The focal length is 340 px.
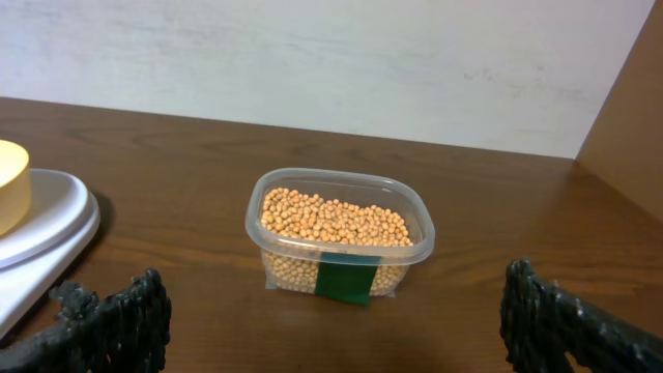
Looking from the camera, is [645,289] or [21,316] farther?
[645,289]

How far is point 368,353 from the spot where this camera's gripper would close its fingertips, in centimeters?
19.0

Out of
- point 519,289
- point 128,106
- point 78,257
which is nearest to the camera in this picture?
point 519,289

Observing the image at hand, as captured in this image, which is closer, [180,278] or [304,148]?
[180,278]

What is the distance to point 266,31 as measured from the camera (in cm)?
52.7

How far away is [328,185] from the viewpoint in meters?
0.340

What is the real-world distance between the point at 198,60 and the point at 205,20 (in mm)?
64

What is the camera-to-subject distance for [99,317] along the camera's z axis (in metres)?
0.071

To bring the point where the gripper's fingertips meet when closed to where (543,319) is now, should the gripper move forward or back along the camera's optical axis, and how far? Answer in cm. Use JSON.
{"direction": "back", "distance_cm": 2.2}

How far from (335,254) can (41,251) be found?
0.774ft

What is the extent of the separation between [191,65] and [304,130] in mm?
214

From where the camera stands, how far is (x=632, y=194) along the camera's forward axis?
541 millimetres

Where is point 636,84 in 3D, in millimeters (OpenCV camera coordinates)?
(505, -164, 546)

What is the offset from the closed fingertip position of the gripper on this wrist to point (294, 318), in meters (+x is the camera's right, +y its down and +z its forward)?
(-0.027, 0.075, 0.181)

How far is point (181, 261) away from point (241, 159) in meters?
0.210

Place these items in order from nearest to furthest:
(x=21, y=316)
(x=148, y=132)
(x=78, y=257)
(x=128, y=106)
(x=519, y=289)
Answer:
(x=519, y=289) → (x=21, y=316) → (x=78, y=257) → (x=148, y=132) → (x=128, y=106)

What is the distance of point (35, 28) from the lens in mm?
514

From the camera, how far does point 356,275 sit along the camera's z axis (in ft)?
0.884

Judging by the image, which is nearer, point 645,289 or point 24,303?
point 24,303

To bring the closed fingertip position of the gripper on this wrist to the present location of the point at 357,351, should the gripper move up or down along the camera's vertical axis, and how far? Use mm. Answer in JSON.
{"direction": "down", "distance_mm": 94}

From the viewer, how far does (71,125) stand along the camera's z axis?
0.513 m

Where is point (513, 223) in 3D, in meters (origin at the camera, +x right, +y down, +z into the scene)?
(0.242, 0.050, 0.437)

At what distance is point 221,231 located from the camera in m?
0.354

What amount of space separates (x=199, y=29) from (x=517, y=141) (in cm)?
59.6

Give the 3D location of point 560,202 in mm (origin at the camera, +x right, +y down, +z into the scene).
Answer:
(351, 27, 503)

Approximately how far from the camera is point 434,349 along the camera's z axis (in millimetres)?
267

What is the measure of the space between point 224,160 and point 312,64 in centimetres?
21.7
